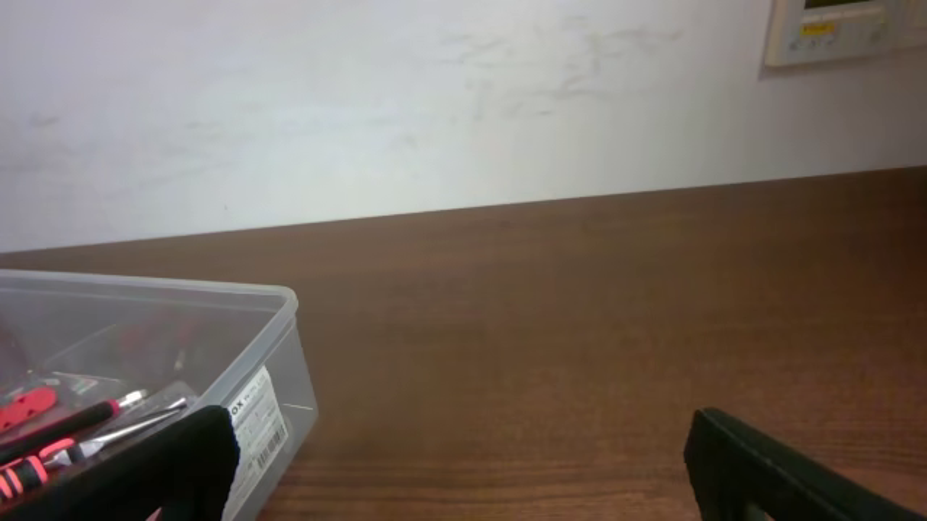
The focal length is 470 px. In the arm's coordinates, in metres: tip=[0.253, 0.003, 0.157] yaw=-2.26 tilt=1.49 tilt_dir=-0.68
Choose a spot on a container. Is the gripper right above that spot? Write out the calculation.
Container: at (105, 335)
Where the gripper would land: below the picture
Error right in the picture ≈ -0.289 m
Error up in the picture ≈ 0.215 m
Picture right, in the arm's axes = (cos(yaw), sin(yaw)) = (cos(-2.26), sin(-2.26)) = (-0.636, -0.772)
Picture up, in the arm's axes = (-sin(yaw), cos(yaw)) = (0.772, -0.636)
Move = error right × picture right + error up × picture up = -0.289 × (-0.636, -0.772) + 0.215 × (0.772, -0.636) = (0.350, 0.086) m
New position = tip + move = (0.253, 0.003) + (0.350, 0.086) = (0.603, 0.089) m
Length of the move = √(0.350² + 0.086²) = 0.360 m
Lined up (within 0.02 m)? 0.360 ≥ 0.02, so no
